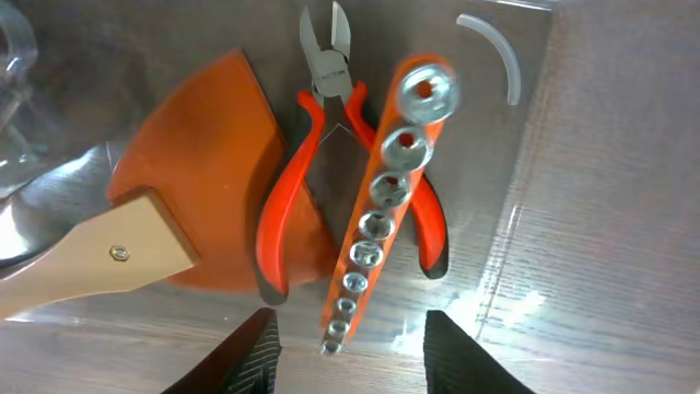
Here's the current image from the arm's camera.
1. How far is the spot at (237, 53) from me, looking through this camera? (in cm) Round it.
Approx. 12 centimetres
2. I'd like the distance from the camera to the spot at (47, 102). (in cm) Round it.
Approx. 14 centimetres
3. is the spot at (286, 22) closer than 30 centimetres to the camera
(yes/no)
Yes
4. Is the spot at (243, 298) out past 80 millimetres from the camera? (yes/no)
Yes
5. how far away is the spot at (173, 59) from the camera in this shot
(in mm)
Approx. 131 millimetres
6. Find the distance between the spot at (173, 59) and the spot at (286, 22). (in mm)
Approx. 45 millimetres
